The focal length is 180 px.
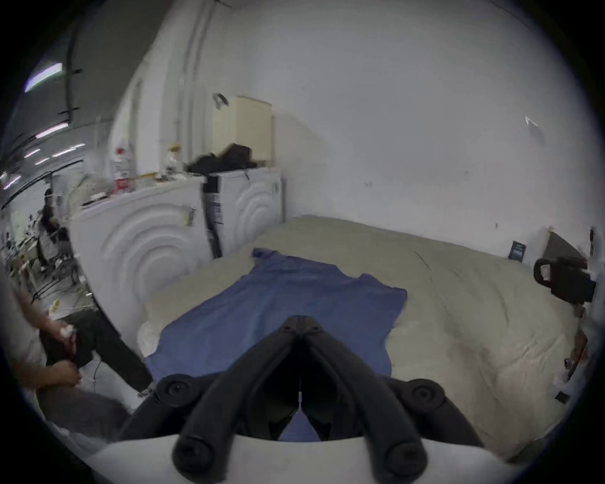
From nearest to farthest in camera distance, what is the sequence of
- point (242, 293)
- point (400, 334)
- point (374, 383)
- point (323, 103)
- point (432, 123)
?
1. point (374, 383)
2. point (400, 334)
3. point (242, 293)
4. point (432, 123)
5. point (323, 103)

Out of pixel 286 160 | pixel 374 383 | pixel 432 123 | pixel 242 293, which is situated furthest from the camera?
pixel 286 160

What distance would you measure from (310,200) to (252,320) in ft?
3.41

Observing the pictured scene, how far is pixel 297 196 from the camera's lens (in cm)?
133.2

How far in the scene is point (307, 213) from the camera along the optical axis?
4.418 ft

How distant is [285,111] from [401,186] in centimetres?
99.1

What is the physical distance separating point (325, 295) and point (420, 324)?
0.28 meters

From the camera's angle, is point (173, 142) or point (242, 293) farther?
point (173, 142)

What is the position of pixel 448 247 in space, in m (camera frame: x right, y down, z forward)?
(0.849, 0.026, 0.823)

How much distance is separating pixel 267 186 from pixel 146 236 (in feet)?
2.45

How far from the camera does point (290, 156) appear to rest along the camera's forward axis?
123.2 cm

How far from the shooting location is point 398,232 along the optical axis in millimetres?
1013

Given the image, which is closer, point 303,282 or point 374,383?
point 374,383

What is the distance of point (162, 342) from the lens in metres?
0.30

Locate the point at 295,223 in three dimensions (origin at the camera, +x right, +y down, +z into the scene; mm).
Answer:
(-46, -117, 1080)

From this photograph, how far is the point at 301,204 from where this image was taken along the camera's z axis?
4.403 feet

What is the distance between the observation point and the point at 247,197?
3.020 ft

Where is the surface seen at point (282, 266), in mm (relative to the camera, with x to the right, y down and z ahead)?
(-71, 83, 625)

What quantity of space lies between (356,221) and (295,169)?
0.59 metres

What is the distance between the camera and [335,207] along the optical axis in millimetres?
1232

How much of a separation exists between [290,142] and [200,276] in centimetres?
110.6

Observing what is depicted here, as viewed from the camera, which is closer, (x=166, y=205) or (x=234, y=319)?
(x=234, y=319)

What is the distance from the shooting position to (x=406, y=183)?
3.140 feet
